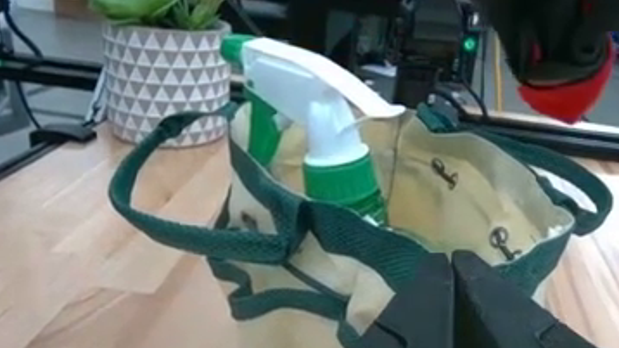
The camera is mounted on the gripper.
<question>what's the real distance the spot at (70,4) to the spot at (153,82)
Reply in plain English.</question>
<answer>Roughly 561.4 cm in a straight line.</answer>
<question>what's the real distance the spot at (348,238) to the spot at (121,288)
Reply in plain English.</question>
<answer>Roughly 25.0 cm in a straight line.</answer>
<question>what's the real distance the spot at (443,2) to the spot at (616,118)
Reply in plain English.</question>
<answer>Roughly 430.8 cm in a straight line.</answer>
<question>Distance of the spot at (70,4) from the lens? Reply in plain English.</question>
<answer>Its depth is about 561.4 cm.</answer>
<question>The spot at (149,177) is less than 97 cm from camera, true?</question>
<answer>yes</answer>
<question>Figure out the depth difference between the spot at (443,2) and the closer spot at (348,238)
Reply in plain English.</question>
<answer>Something like 46.9 cm.</answer>
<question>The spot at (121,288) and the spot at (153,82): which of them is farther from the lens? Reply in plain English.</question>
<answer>The spot at (153,82) is the more distant one.</answer>
